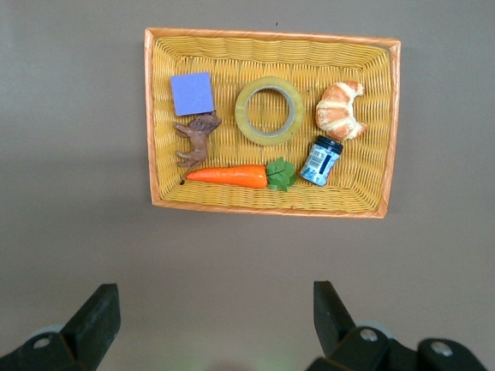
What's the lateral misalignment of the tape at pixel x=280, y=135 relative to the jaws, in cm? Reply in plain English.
From here, 8.2cm to the right.
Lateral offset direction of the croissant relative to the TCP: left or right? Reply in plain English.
Right!
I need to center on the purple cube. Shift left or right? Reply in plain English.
Left, judging by the image.
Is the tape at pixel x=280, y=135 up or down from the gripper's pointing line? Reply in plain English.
Shift up.
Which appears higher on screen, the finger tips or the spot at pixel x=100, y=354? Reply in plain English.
The finger tips are higher in the 2D image.
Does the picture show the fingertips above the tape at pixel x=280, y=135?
No.
